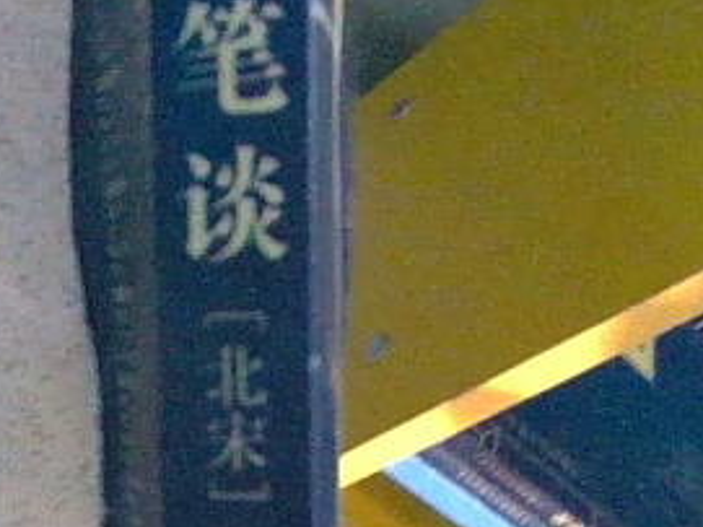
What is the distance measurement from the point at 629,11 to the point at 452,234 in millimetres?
85

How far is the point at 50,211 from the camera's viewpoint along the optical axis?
1.434ft

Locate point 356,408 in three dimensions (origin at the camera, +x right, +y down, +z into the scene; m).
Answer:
(0.001, 0.044, 0.307)

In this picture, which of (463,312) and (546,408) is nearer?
(463,312)

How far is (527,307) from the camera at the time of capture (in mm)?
275

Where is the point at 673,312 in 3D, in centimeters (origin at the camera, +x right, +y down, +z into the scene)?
(7.5, 1.2, 24.5)

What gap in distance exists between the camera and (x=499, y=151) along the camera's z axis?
1.098 feet

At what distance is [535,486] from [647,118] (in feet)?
0.354

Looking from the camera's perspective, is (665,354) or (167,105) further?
(665,354)

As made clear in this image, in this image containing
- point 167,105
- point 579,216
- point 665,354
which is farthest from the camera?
point 665,354

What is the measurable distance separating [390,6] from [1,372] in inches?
14.13

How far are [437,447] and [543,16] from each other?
0.162 meters

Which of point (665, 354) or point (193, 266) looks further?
point (665, 354)

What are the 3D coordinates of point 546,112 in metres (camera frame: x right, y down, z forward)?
(0.059, -0.046, 0.328)

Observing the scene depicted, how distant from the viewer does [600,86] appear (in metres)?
0.314

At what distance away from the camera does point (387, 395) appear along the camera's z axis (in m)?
0.298

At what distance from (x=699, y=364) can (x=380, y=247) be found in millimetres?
143

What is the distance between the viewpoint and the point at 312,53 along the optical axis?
0.048 metres

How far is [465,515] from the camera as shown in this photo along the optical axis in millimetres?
310

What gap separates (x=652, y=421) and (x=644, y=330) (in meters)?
0.122

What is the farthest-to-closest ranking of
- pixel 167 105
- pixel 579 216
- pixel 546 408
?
1. pixel 546 408
2. pixel 579 216
3. pixel 167 105

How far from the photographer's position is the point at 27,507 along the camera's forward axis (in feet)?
1.163

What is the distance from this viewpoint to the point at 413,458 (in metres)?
0.294
